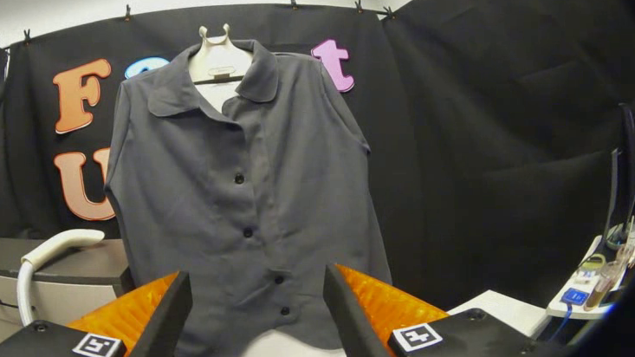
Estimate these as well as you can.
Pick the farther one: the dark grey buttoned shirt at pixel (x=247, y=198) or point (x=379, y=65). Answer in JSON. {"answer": "point (x=379, y=65)"}
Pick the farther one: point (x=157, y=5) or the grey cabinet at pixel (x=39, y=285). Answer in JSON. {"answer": "point (x=157, y=5)"}
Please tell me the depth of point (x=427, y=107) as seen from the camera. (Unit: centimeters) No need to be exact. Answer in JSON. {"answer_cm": 119}
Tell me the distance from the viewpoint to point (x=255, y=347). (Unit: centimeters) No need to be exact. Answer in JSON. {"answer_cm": 41}
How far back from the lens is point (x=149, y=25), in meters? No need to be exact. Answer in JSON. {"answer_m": 0.92}
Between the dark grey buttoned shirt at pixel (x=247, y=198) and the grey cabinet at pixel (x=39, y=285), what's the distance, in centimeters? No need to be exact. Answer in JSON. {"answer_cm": 43}
